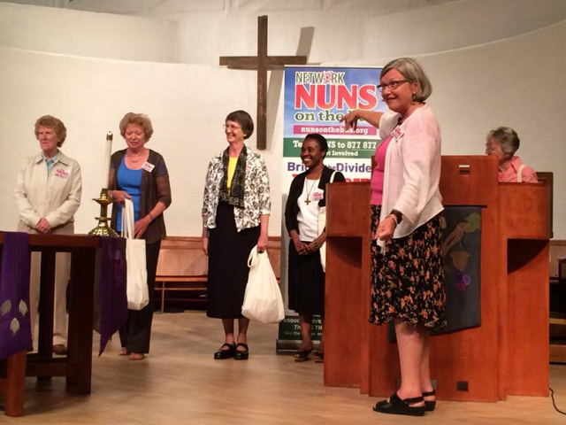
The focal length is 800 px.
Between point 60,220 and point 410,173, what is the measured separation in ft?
8.63

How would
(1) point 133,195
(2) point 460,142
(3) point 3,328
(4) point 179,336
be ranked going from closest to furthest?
(3) point 3,328, (1) point 133,195, (4) point 179,336, (2) point 460,142

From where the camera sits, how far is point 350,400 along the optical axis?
3656 millimetres

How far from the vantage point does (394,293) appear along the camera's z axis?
332cm

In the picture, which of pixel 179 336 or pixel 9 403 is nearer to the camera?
pixel 9 403

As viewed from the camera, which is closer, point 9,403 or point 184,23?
point 9,403

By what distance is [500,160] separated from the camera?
503 cm

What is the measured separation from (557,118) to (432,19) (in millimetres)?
1781

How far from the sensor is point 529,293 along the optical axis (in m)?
4.02

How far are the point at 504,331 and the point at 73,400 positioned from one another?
2.02 m

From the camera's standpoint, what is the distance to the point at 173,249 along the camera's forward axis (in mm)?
8930

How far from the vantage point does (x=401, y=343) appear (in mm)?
3346

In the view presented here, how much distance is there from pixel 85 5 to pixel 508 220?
697 centimetres

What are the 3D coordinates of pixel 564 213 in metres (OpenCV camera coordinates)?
(2.67, 0.01, 7.59)

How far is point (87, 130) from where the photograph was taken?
9086 millimetres

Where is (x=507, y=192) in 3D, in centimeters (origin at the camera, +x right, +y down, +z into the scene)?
(110, -10, 391)

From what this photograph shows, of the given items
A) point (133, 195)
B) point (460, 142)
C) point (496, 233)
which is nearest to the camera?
point (496, 233)

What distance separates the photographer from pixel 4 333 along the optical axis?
2928mm

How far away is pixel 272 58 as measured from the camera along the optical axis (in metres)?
8.50

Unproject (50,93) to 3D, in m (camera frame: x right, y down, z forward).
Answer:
(-2.62, -1.34, 9.01)

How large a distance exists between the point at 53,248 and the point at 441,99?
6029 mm

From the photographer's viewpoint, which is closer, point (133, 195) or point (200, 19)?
point (133, 195)

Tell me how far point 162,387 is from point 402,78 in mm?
1876
